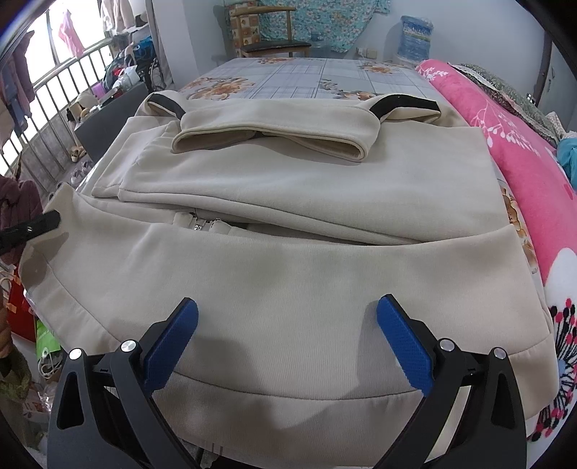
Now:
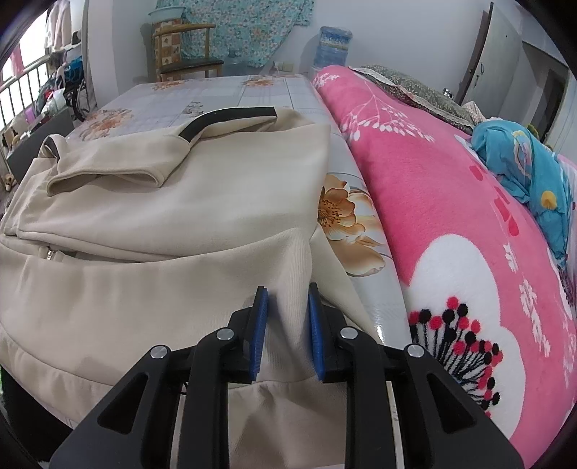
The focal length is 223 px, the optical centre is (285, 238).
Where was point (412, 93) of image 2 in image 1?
[511, 100]
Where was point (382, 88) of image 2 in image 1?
[484, 90]
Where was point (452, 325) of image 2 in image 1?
[567, 320]
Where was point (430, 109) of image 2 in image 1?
[524, 117]
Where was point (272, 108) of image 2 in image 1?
[434, 103]
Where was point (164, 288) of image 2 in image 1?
[411, 276]
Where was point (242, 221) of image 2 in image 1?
[471, 215]
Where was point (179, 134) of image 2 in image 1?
[370, 109]
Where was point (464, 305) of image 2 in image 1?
[573, 306]
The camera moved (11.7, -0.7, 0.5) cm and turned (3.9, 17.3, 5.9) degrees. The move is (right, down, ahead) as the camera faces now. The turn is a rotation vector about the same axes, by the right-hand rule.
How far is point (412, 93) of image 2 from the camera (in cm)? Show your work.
Same point in image 1: (511, 100)
Lens distortion: too large to triangulate
Depth by eye ~ 43.0 cm
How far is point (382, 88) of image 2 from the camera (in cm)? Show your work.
Same point in image 1: (484, 90)
Lens distortion: too large to triangulate
Depth by eye ~ 49.0 cm
